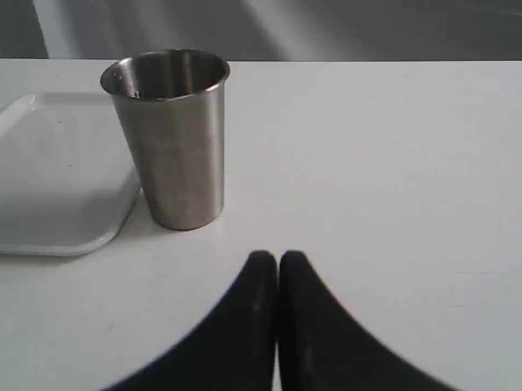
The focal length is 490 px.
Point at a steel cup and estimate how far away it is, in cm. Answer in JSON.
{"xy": [172, 135], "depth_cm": 32.9}
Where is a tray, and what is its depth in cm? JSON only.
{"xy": [27, 180], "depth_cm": 44.5}
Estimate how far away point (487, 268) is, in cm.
35.6
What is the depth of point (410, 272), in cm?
35.2
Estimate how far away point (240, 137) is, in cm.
51.3
